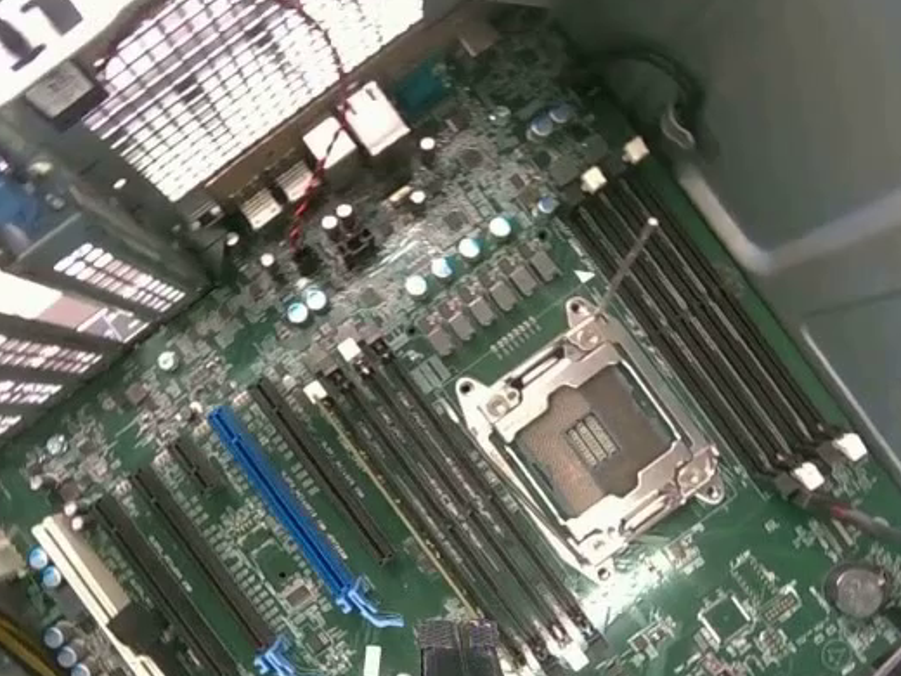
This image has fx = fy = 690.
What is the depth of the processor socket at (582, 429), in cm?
28.1
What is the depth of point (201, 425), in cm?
28.2
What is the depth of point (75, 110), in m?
0.152
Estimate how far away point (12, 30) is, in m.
0.132
